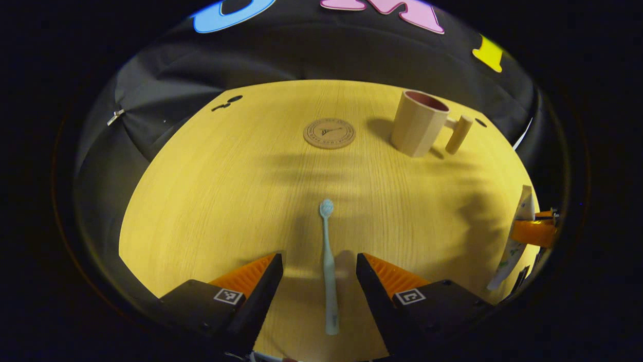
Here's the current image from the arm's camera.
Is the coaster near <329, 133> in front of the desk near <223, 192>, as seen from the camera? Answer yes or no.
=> No.
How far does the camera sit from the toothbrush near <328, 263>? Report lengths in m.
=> Approximately 0.145 m.
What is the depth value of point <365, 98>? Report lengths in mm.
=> Approximately 365 mm.
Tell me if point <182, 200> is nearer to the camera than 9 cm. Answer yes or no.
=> No.
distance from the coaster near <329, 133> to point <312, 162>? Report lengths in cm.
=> Approximately 7.8 cm.
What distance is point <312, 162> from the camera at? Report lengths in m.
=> Approximately 0.237 m.
